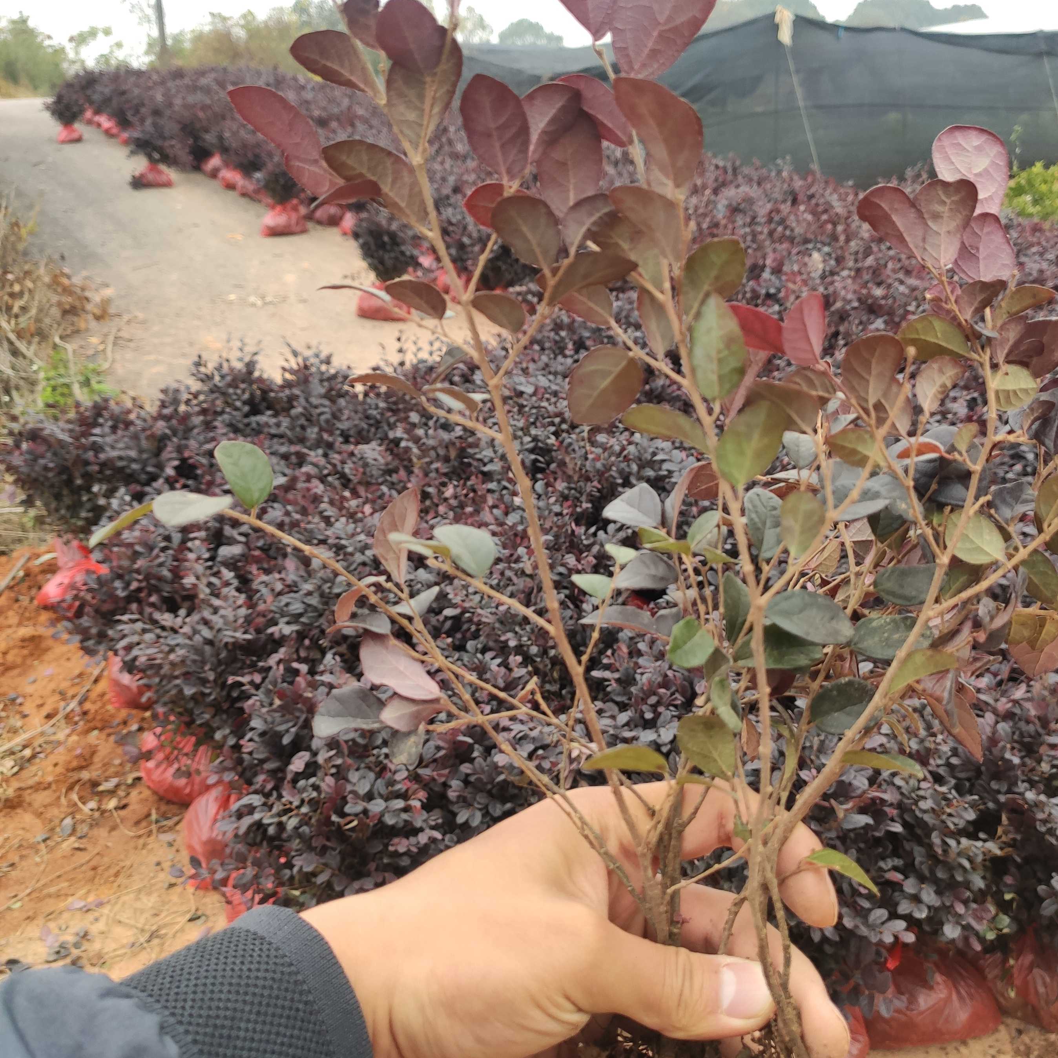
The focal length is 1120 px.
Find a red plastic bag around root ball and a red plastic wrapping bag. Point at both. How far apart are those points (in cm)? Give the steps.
Red plastic bag around root ball: pixel (1043, 990), depth ≈ 112.6 cm
Red plastic wrapping bag: pixel (934, 1002), depth ≈ 111.3 cm
Gap across the image ≈ 11.4 cm
Depth gap = 112.6 - 111.3 = 1.3 cm
Straight-line distance = √(gap across the image² + depth gap²) = √(11.4² + 1.3²) = 11.5 cm
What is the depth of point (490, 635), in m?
1.136
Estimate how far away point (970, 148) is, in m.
0.554
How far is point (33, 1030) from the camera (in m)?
0.535
